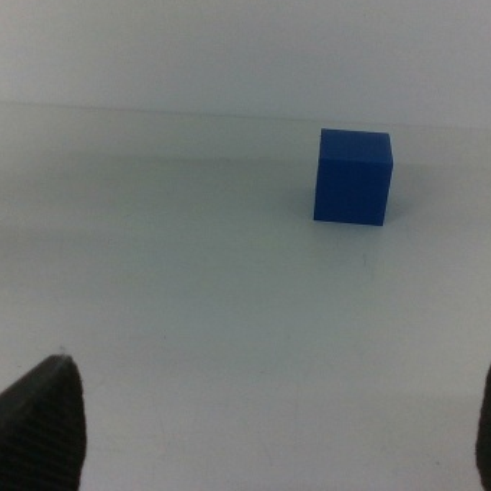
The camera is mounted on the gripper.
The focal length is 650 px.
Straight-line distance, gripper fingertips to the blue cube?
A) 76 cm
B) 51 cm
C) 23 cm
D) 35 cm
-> D)
